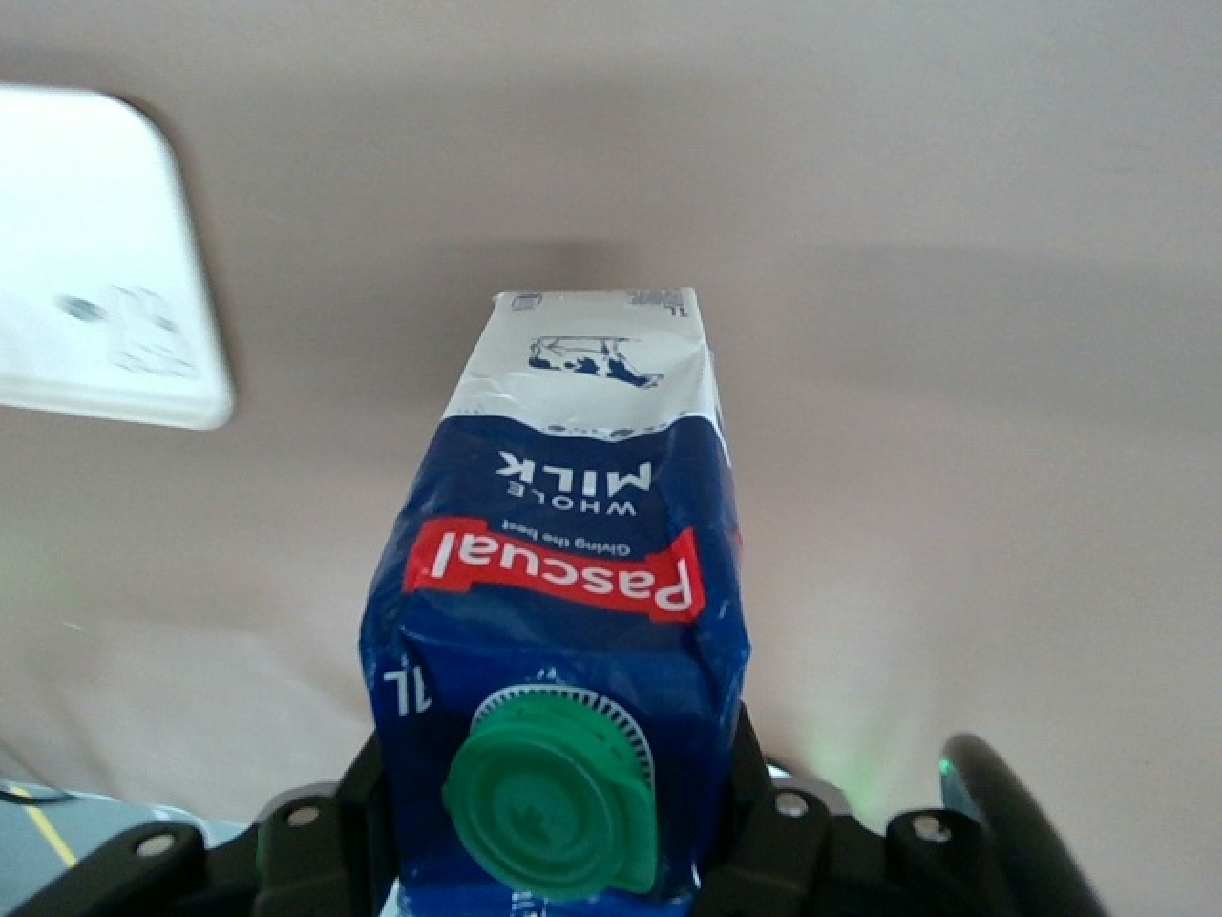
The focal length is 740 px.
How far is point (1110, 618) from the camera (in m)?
0.51
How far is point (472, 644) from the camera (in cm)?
10.5
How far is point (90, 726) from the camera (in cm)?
80.8
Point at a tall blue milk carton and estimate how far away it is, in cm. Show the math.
Position in the image: (554, 635)
Edges: (368, 608), (740, 600)
Apparent size = √((740 - 368)² + (608 - 600)²) = 372 px
Actual size ≈ 5.8 cm
Distance = focal length · actual size / apparent size = 740 · 5.8 / 372 = 11.5 cm
